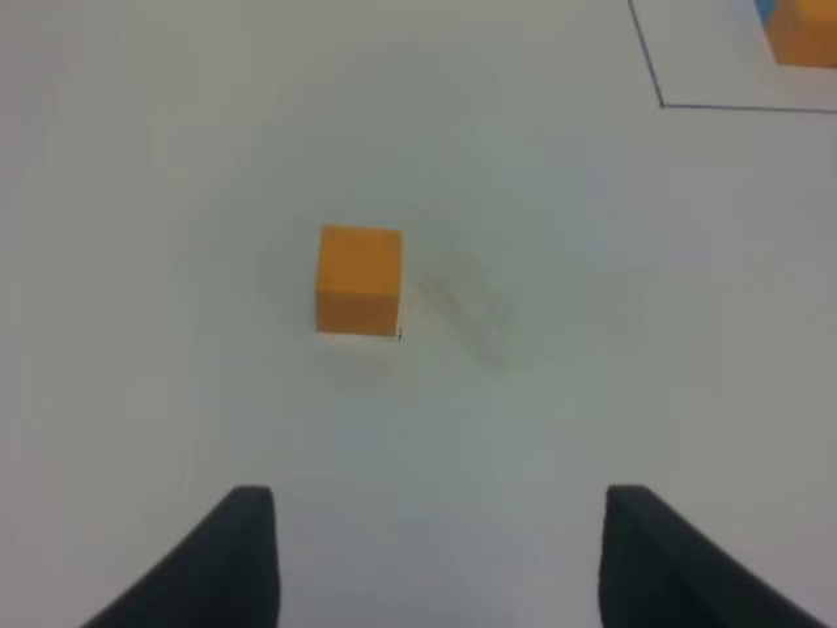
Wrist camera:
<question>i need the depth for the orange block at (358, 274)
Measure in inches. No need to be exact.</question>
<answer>15</answer>
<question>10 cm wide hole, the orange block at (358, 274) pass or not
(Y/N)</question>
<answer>Y.</answer>
